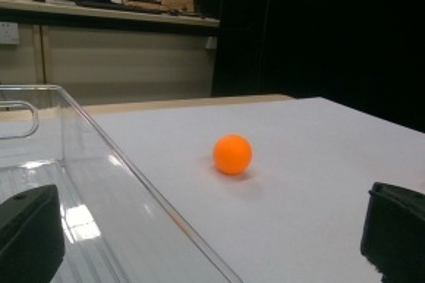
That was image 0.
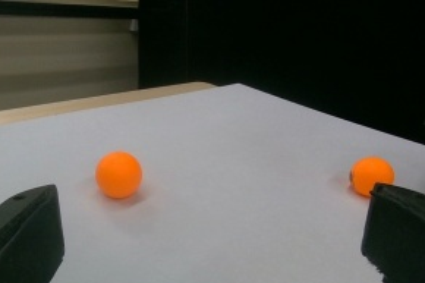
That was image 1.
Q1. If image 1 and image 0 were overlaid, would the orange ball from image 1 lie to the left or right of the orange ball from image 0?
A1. left

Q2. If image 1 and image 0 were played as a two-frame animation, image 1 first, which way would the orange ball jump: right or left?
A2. right

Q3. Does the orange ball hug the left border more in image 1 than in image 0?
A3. yes

